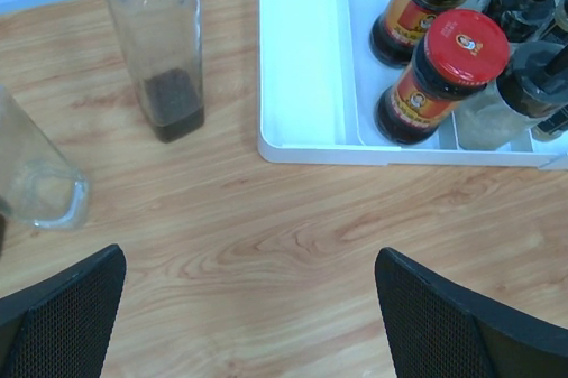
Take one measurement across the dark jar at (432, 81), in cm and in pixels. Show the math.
Real size ≈ 13.9 cm
Edge pixels: (382, 132), (493, 21)
Apparent size = √((493 − 382)² + (132 − 21)²) = 157 px
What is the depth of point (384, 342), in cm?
40.9
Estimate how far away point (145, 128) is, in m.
0.45
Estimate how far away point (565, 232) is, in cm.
45.3
